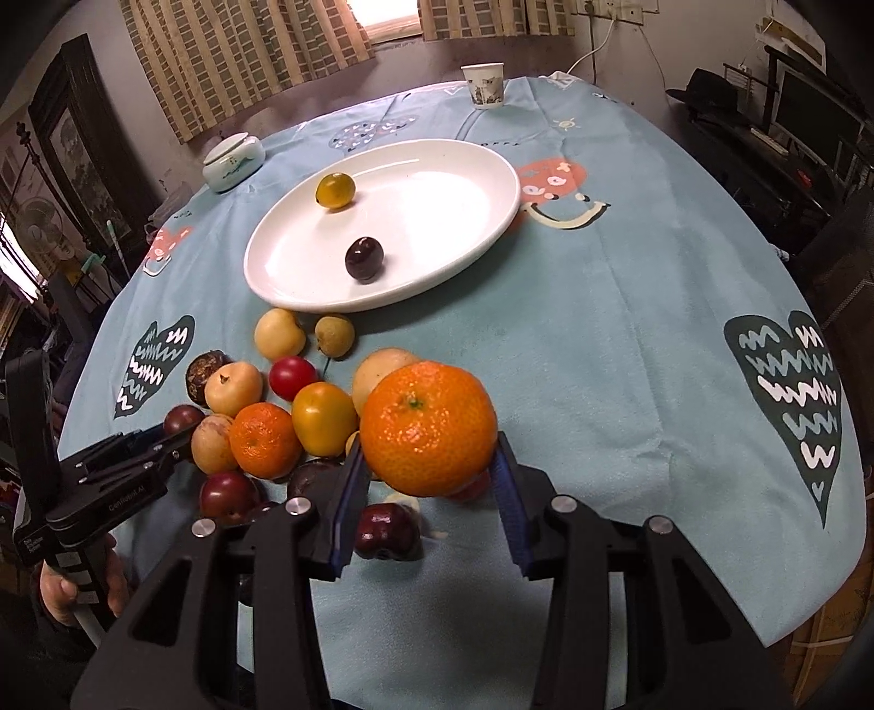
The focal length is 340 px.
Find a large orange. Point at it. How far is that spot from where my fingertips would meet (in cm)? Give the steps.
Where the fingertips would meet: pixel (435, 449), depth: about 12.9 cm
Large orange: pixel (429, 422), depth: about 10.0 cm
Forward = object depth - fingertip depth = 10.0 - 12.9 = -2.9 cm
Right of the fingertips: about -0.2 cm
Down from the fingertips: about -1.7 cm
Total distance = sqrt(forward^2 + right^2 + down^2) = sqrt((-2.9)^2 + (-0.2)^2 + (-1.7)^2) = 3.4 cm
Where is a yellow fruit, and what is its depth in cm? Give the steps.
Position in the image: (323, 413)
Edge pixels: (311, 383), (337, 455)
Span in the image = sqrt((337 - 311)^2 + (455 - 383)^2) = 77 px
Real span: about 4.1 cm
Depth = focal length * real span / span in the image = 340 * 4.1 / 77 = 18.1 cm
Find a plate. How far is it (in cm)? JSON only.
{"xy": [435, 200], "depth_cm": 29.3}
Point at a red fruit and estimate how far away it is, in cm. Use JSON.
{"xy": [289, 376], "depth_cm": 19.4}
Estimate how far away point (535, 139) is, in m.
0.339
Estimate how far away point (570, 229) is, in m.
0.243
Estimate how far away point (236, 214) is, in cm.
41.6
